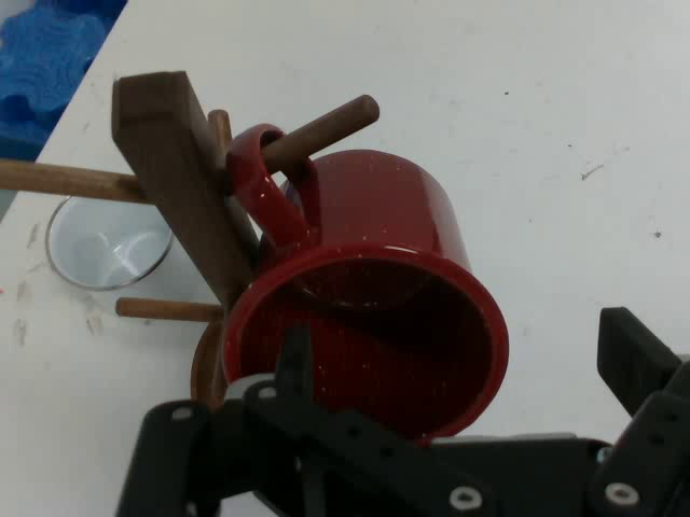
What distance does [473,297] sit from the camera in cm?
21.7

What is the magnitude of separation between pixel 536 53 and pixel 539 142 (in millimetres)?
100

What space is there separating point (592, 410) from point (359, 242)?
1.031 feet

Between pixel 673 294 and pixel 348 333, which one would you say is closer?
pixel 348 333

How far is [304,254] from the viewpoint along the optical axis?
21.1cm

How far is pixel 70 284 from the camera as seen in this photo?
0.51 meters

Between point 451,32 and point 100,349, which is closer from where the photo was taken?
point 100,349

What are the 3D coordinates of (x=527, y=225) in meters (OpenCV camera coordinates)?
(0.146, -0.026, 0.524)

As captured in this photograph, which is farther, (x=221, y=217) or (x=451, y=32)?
(x=451, y=32)

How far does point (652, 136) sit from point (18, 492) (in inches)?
21.83

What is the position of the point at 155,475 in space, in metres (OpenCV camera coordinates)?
(-0.031, 0.036, 0.109)

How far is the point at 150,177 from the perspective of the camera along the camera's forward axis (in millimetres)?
215

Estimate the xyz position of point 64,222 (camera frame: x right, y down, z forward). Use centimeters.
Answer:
(-20.9, -2.6, 48.7)

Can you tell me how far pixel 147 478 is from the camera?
0.355ft

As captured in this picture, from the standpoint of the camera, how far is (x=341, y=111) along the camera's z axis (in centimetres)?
21.2

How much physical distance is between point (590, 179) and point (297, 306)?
0.34m

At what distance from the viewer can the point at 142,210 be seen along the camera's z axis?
1.726ft

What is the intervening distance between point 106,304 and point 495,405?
11.66 inches

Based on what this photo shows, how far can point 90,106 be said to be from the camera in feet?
1.96

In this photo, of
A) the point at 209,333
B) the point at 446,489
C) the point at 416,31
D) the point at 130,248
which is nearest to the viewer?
the point at 446,489

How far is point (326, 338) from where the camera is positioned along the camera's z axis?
1.006ft

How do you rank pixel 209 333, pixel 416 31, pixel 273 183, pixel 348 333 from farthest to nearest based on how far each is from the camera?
1. pixel 416 31
2. pixel 209 333
3. pixel 348 333
4. pixel 273 183

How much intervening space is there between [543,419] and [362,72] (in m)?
0.34
